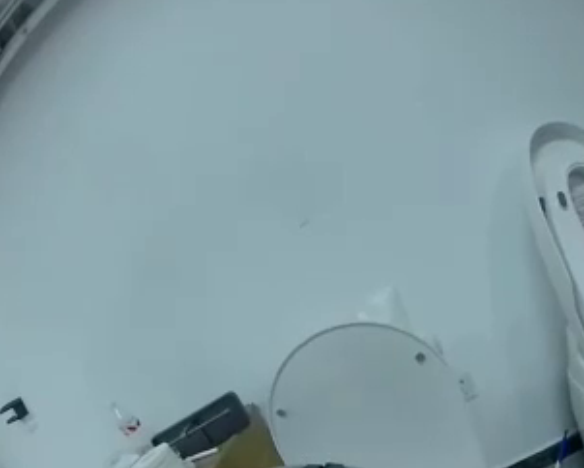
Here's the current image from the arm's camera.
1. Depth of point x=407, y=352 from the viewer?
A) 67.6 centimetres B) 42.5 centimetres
B) 42.5 centimetres
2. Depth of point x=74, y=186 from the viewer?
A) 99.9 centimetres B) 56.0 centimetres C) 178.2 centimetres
A) 99.9 centimetres
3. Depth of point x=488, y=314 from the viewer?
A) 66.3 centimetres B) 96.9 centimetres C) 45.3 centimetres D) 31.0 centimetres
A) 66.3 centimetres
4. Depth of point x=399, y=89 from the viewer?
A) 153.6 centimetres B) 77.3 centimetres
B) 77.3 centimetres
